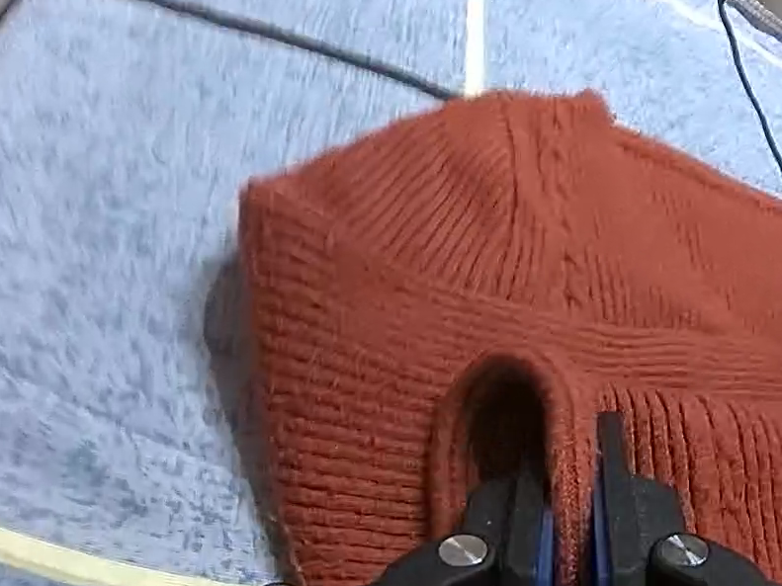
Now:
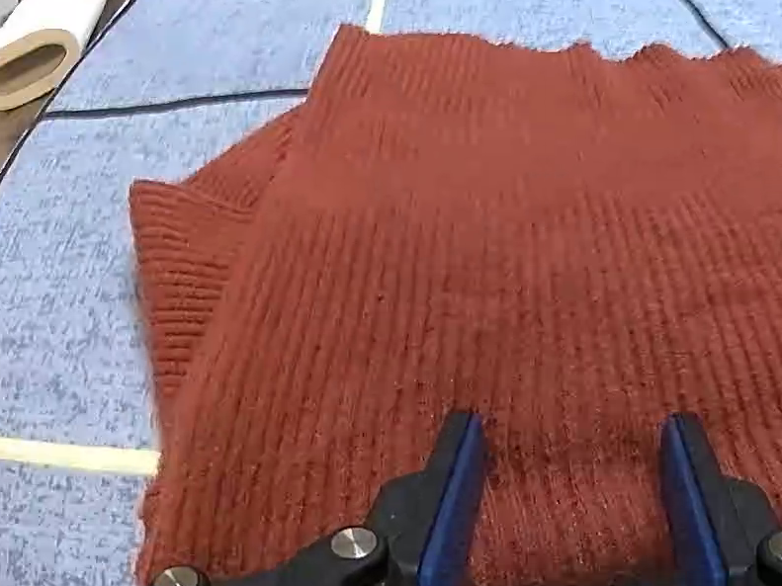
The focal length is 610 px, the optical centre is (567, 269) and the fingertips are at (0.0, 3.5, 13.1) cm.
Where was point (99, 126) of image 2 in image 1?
[133, 17]
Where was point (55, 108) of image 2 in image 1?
out of view
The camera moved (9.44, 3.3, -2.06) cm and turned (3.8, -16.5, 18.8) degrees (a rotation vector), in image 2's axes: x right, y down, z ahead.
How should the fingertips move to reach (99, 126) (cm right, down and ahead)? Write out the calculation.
In image 1: (133, 17)
Lens distortion: too large to triangulate
Depth by eye ≈ 19.4 cm
Right of the camera ≈ -19.6 cm
Down from the camera ≈ -6.0 cm
Offset = (right, down, depth) − fingertips = (-19.6, -6.0, 19.4) − (0.0, 3.5, 13.1) = (-19.6, -9.5, 6.3) cm
Would the fingertips close on that exact spot? no
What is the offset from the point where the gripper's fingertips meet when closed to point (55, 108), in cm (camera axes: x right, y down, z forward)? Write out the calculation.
In image 1: out of view, so can't triangulate
Depth by eye ≈ 19.7 cm
Right of the camera ≈ -23.4 cm
Down from the camera ≈ -7.4 cm
Offset = (right, down, depth) − fingertips = (-23.4, -7.4, 19.7) − (0.0, 3.5, 13.1) = (-23.4, -10.9, 6.6) cm
Would the fingertips close on that exact spot? no
